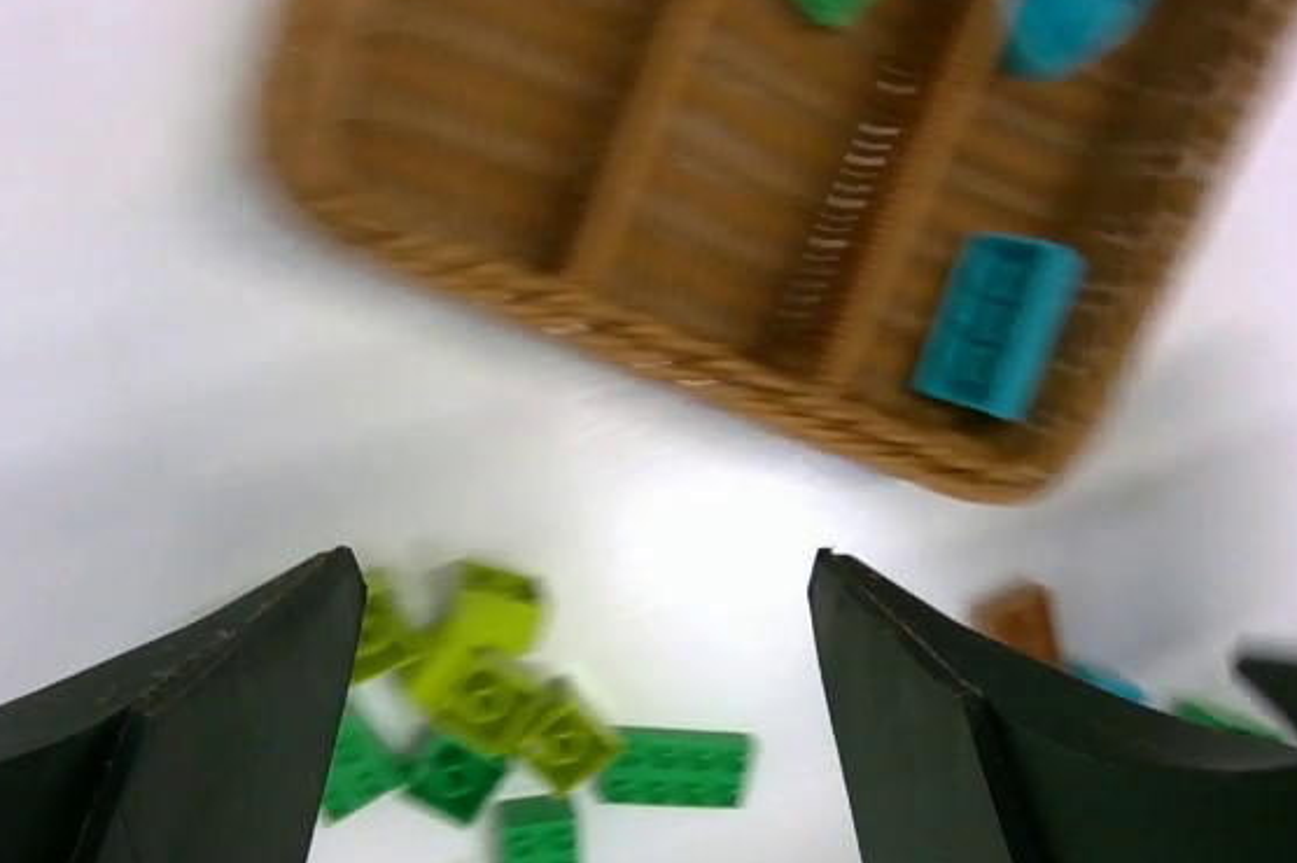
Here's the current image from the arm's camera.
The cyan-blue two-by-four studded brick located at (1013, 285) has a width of 4.2 centimeters.
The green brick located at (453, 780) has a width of 3.3 centimeters.
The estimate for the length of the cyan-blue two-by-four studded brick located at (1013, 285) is 6.4 centimeters.
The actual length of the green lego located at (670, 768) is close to 5.7 centimeters.
